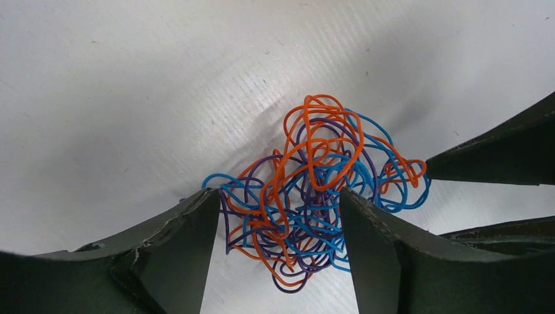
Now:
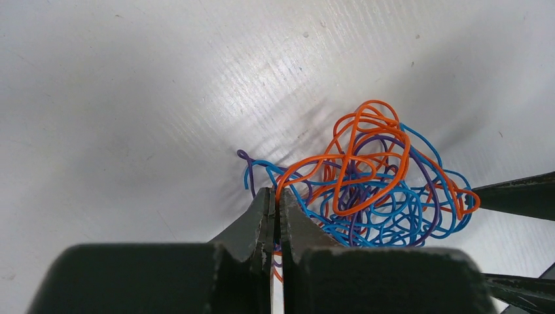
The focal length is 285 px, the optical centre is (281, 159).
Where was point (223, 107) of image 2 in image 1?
[195, 119]
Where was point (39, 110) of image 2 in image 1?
[19, 128]
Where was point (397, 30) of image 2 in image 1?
[349, 45]
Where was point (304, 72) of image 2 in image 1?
[268, 84]
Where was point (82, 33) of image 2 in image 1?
[61, 57]
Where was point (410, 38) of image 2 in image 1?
[361, 51]
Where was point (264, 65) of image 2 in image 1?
[230, 79]
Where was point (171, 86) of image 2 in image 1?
[145, 101]
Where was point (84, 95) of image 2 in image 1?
[62, 113]
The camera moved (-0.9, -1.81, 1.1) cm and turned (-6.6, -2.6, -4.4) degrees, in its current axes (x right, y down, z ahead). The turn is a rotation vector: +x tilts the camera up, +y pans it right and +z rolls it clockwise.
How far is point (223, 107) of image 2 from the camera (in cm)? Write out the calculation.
In image 1: (195, 119)
Lens distortion: small
Corrected for the turn = (195, 119) rotated by (6.6, 2.6, 4.4) degrees = (212, 79)
Parallax in y = 79 - 107 = -28 px
Pixels from centre = 79 - 159 = -80 px
Depth = (focal length * move down - pixels from centre * move ahead) / parallax = (285 * (-1.81) - (-80) * 1.1) / (-28) = (-515.85 - (-88)) / (-28) = -427.85 / (-28) = 15.3 cm
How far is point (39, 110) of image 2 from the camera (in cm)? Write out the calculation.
In image 1: (19, 128)
Lens distortion: small
Corrected for the turn = (19, 128) rotated by (6.6, 2.6, 4.4) degrees = (41, 77)
Parallax in y = 77 - 110 = -33 px
Pixels from centre = 77 - 159 = -82 px
Depth = (focal length * move down - pixels from centre * move ahead) / parallax = (285 * (-1.81) - (-82) * 1.1) / (-33) = (-515.85 - (-90.2)) / (-33) = -425.65 / (-33) = 12.9 cm
